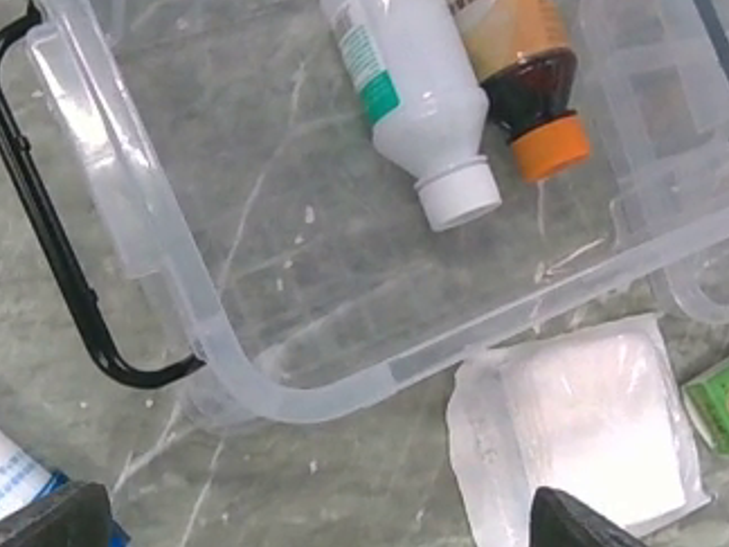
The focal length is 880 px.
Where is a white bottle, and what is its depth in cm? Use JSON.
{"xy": [401, 75], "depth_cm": 31.9}
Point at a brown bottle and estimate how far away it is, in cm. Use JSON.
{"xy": [507, 39], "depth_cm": 33.0}
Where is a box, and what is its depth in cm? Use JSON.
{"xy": [313, 284], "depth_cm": 34.4}
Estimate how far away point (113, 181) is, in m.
0.21
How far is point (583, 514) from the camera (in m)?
0.13
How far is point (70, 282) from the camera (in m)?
0.25
